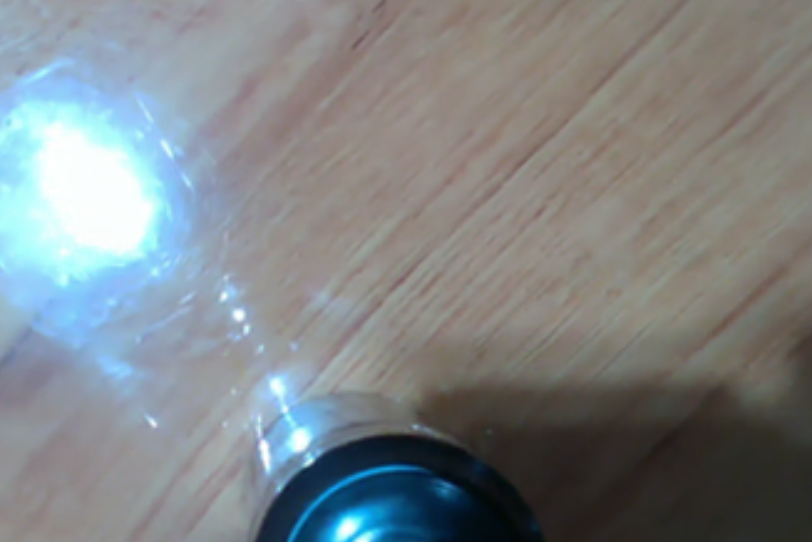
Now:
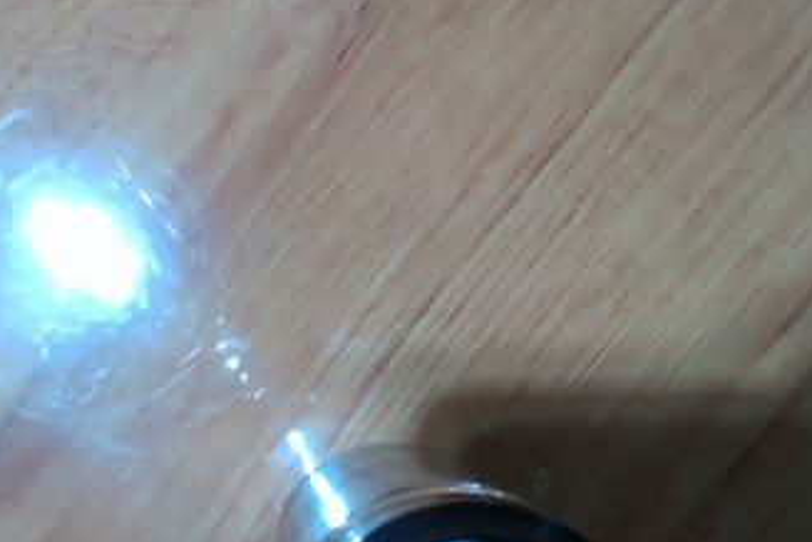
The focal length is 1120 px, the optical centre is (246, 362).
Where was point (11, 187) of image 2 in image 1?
[50, 127]
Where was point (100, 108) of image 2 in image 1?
[137, 66]
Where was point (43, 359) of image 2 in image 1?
[61, 283]
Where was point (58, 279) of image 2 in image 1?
[83, 214]
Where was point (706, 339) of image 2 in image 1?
[646, 333]
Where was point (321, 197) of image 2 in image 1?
[323, 168]
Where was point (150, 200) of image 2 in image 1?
[171, 152]
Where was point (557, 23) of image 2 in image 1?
[550, 37]
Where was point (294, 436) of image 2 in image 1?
[274, 377]
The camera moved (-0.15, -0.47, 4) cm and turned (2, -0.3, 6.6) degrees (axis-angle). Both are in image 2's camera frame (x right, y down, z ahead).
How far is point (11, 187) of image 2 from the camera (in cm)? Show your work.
In image 1: (50, 127)
Lens distortion: small
With the camera's turn undone = (50, 127) rotated by (-2, 0.3, -6.6) degrees = (34, 191)
Shift in x = 34 - 11 = 23 px
Pixels from centre = 34 - 246 = -212 px
Depth = (focal length · move right - pixels from centre · move ahead) / shift = (1120 · (-0.15) - (-212) · 4) / 23 = (-168 - (-848)) / 23 = 680 / 23 = 29.6 cm
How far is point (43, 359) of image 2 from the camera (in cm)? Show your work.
In image 1: (61, 283)
Lens distortion: small
With the camera's turn undone = (61, 283) rotated by (-2, 0.3, -6.6) degrees = (62, 344)
Shift in x = 62 - 43 = 19 px
Pixels from centre = 62 - 246 = -184 px
Depth = (focal length · move right - pixels from centre · move ahead) / shift = (1120 · (-0.15) - (-184) · 4) / 19 = (-168 - (-736)) / 19 = 568 / 19 = 29.9 cm
